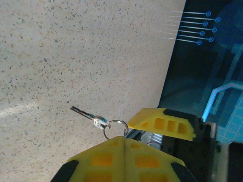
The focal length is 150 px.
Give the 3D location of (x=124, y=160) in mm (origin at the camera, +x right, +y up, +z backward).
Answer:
(1, -30, -63)

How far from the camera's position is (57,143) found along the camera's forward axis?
0.766ft

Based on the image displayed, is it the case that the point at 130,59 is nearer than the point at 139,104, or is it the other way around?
the point at 130,59

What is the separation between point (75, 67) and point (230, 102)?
25.68 inches

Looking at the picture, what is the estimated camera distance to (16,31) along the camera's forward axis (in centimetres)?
14.0

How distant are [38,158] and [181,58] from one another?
2.126 ft

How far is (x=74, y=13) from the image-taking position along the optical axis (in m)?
0.187

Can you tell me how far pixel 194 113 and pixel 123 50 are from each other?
1.781 feet

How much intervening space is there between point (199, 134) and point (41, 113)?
191 mm

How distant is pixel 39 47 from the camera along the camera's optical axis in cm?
16.3

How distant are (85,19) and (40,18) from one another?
0.065 meters

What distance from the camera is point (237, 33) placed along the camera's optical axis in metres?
0.547

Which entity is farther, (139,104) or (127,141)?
(139,104)

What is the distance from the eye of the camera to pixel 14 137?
0.172 metres

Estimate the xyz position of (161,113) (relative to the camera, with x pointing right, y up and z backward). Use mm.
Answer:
(39, -22, -143)

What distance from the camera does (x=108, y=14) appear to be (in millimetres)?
237

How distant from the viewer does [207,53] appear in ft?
1.998

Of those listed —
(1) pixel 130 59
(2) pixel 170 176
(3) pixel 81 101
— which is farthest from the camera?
(1) pixel 130 59

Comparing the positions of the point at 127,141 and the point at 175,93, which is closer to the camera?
the point at 127,141

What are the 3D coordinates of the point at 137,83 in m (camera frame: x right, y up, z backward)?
(0.045, 0.022, -0.424)

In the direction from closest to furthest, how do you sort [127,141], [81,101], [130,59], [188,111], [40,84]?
[127,141] < [40,84] < [81,101] < [130,59] < [188,111]

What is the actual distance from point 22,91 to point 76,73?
0.076 m

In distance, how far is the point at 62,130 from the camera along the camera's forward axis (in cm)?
23.4
